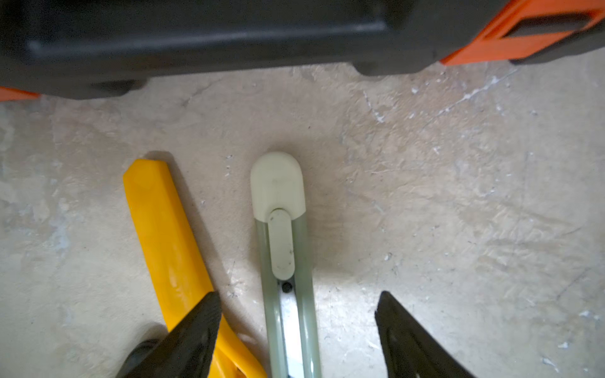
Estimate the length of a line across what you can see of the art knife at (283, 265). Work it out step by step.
Real size ≈ 2.6 cm
Opposite edges: (261, 268), (311, 263)
Size in the image = sqrt((311 - 261)^2 + (268 - 263)^2) = 50 px
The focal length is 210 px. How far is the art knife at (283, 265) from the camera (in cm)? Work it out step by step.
Distance = focal length * real size / size in the image = 210 * 2.6 / 50 = 10.9 cm
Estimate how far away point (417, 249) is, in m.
0.12
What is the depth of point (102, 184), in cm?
12.3
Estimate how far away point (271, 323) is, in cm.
11.2
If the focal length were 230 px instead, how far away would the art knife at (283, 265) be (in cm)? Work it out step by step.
Distance = focal length * real size / size in the image = 230 * 2.6 / 50 = 12.0 cm
